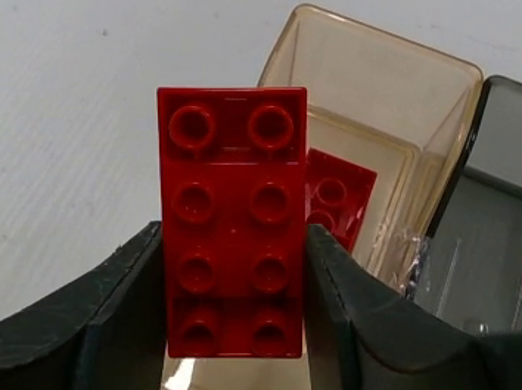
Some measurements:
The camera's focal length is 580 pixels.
Should the gripper translate right or left in the image frame to decrease separation from the tan tray near <385, 40>?
Right
Which side is the tan tray near <385, 40> on compared to the red lego near <232, 224> in the image, right or left?
Right
If a person carried the red lego near <232, 224> to the tan tray near <385, 40>, would they be moving it farther from the camera or closer to the camera?
Farther
To reach the tan tray near <385, 40> in this image, which way should the red lego near <232, 224> go vertically?
Up
